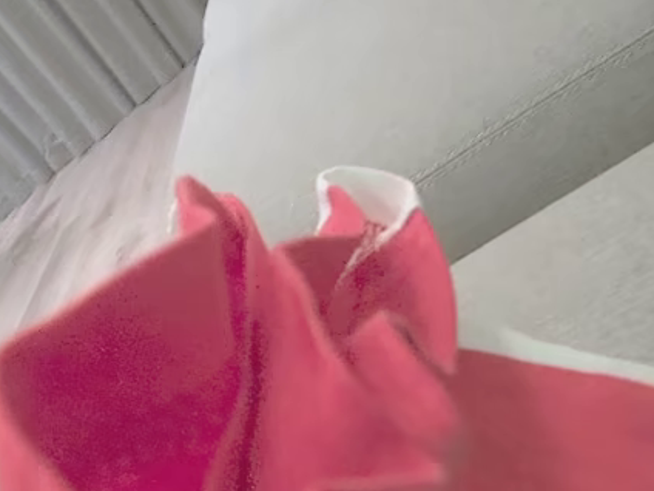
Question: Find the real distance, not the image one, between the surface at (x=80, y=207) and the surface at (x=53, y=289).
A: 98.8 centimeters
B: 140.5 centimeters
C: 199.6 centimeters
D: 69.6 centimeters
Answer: D

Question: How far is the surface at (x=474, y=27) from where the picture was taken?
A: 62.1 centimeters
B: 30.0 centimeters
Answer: A

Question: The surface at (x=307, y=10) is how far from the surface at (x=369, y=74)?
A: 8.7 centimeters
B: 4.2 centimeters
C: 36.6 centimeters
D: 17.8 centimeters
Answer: C

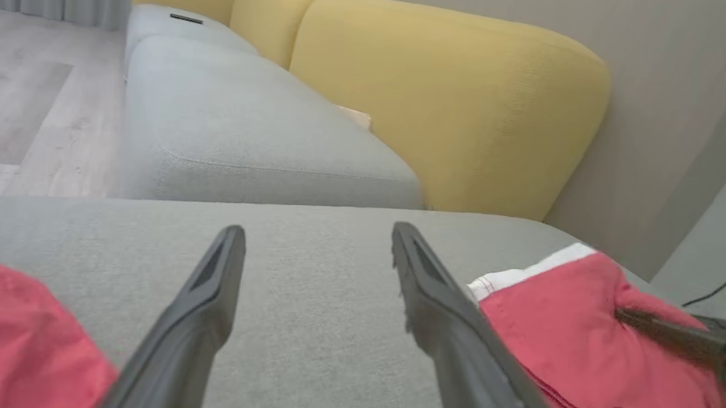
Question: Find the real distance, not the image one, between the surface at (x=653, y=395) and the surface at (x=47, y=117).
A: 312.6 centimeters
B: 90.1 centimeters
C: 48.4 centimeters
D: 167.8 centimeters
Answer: D

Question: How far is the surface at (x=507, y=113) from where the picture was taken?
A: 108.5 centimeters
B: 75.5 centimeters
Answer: B

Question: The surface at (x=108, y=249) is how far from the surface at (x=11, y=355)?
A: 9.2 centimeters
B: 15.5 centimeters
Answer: B

